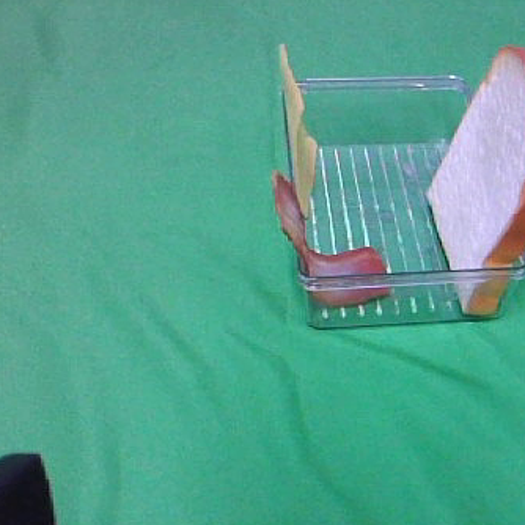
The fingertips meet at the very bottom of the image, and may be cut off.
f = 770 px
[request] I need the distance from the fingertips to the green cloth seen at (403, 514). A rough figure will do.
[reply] roughly 279 mm
